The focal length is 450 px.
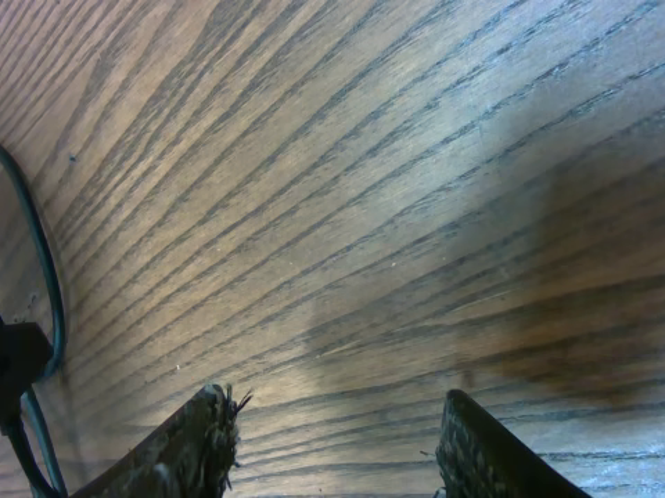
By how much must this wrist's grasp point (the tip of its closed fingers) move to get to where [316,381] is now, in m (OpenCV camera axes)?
(-0.007, 0.004, 0.037)

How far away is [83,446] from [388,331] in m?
0.167

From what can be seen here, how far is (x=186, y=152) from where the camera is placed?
0.459 feet

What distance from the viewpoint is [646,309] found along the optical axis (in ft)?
0.287

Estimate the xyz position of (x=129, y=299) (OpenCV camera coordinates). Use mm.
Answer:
(-75, 19, 167)

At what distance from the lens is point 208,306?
0.148 metres

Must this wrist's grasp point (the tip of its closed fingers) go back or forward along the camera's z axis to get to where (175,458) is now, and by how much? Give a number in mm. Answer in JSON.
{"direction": "back", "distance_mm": 31}

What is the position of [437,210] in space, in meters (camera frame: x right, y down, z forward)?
(0.025, -0.009, 0.105)

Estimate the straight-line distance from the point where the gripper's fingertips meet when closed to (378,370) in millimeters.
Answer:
28

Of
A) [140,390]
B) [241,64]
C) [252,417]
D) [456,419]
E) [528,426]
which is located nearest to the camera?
[456,419]

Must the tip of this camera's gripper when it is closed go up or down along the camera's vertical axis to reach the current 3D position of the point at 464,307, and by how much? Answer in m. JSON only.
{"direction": "up", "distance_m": 0.020}

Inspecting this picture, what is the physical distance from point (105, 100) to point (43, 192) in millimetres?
56

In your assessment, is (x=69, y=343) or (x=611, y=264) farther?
(x=69, y=343)

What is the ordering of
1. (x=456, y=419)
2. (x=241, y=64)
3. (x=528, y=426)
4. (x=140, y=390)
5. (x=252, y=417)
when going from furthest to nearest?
(x=140, y=390) > (x=252, y=417) > (x=241, y=64) > (x=528, y=426) > (x=456, y=419)

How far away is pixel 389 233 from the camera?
0.366ft

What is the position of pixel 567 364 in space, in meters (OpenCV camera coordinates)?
(0.052, 0.025, 0.097)

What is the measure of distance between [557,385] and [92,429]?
0.190 meters

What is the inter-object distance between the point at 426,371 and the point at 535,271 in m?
0.037

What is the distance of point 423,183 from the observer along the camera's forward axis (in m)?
0.105

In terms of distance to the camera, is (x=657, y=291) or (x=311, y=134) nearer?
(x=657, y=291)

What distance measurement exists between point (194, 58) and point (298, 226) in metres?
0.059

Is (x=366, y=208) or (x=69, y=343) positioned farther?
(x=69, y=343)

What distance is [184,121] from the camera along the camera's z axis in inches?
5.42

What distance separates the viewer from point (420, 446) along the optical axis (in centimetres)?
11.9

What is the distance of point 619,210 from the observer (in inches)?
3.42

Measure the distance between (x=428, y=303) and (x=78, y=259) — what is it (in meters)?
0.142

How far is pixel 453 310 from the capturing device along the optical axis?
0.352 feet
